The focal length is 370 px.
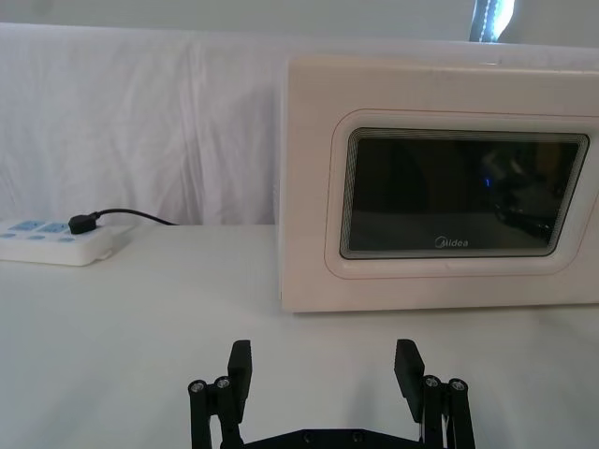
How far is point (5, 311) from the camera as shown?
389 mm

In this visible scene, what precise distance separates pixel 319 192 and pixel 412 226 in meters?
0.100

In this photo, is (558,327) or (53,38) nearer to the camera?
(558,327)

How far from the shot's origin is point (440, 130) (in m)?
0.317

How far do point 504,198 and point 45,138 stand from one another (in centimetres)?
68.9

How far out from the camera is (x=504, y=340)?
362 mm

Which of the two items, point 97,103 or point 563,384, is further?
point 97,103

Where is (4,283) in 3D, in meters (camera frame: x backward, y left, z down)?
(-0.438, 0.355, 0.071)

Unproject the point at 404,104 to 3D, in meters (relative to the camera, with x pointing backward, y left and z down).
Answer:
(-0.303, -0.084, -0.098)

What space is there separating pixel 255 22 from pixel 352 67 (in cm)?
58.2

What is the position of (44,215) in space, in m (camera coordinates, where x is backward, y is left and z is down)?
(-0.662, 0.465, -0.015)

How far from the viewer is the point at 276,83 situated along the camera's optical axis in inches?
24.46

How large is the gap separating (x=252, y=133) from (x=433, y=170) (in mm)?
390

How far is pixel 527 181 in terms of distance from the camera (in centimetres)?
34.7

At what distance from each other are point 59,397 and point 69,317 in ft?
0.378

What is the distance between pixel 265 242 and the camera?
1.886 ft

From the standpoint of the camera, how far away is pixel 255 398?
291 millimetres

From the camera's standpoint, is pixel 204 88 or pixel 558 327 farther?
pixel 204 88

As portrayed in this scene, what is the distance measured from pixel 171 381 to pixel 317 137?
236mm

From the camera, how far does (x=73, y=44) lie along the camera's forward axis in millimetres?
575

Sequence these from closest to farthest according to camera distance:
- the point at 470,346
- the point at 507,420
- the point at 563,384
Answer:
1. the point at 507,420
2. the point at 563,384
3. the point at 470,346

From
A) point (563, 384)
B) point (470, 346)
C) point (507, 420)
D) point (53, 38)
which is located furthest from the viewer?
point (53, 38)

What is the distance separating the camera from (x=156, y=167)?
65.2 centimetres
